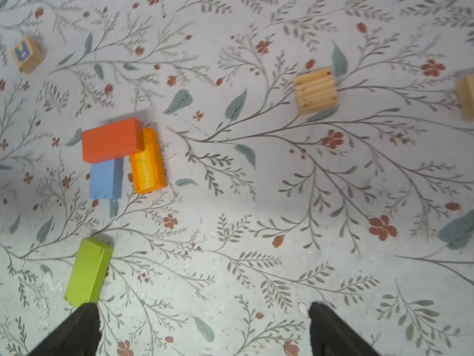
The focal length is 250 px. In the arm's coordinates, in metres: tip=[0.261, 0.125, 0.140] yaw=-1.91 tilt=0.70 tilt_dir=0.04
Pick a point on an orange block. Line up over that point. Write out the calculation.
Orange block: pixel (115, 141)
Where the gripper would land: (246, 265)
Error right in the image ≈ -0.115 m
Error up in the image ≈ 0.108 m
Image right, in the arm's axes = (cos(yaw), sin(yaw)) = (cos(-1.91), sin(-1.91)) = (-0.333, -0.943)
Image up, in the arm's axes = (-sin(yaw), cos(yaw)) = (0.943, -0.333)
Move = error right · image right + error up · image up = -0.115 · (-0.333, -0.943) + 0.108 · (0.943, -0.333) = (0.140, 0.072) m
Target = tip + move = (0.261, 0.125) + (0.140, 0.072) = (0.401, 0.197) m
Length of the move = √(0.140² + 0.072²) = 0.157 m
Already lined up (within 0.02 m)? 0.157 ≥ 0.02, so no
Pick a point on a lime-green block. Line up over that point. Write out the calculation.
Lime-green block: pixel (84, 287)
Where the gripper would land: (246, 265)
Error right in the image ≈ -0.157 m
Error up in the image ≈ -0.023 m
Image right, in the arm's axes = (cos(yaw), sin(yaw)) = (cos(-1.91), sin(-1.91)) = (-0.333, -0.943)
Image up, in the arm's axes = (-sin(yaw), cos(yaw)) = (0.943, -0.333)
Move = error right · image right + error up · image up = -0.157 · (-0.333, -0.943) + (-0.023) · (0.943, -0.333) = (0.031, 0.156) m
Target = tip + move = (0.261, 0.125) + (0.031, 0.156) = (0.292, 0.281) m
Length of the move = √(0.031² + 0.156²) = 0.159 m
Already lined up (within 0.02 m)? 0.159 ≥ 0.02, so no
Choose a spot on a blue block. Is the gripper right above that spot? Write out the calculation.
Blue block: pixel (106, 172)
Where the gripper would land: (246, 265)
Error right in the image ≈ -0.137 m
Error up in the image ≈ 0.083 m
Image right, in the arm's axes = (cos(yaw), sin(yaw)) = (cos(-1.91), sin(-1.91)) = (-0.333, -0.943)
Image up, in the arm's axes = (-sin(yaw), cos(yaw)) = (0.943, -0.333)
Move = error right · image right + error up · image up = -0.137 · (-0.333, -0.943) + 0.083 · (0.943, -0.333) = (0.124, 0.102) m
Target = tip + move = (0.261, 0.125) + (0.124, 0.102) = (0.385, 0.227) m
Length of the move = √(0.124² + 0.102²) = 0.161 m
Lined up (within 0.02 m)? 0.161 ≥ 0.02, so no
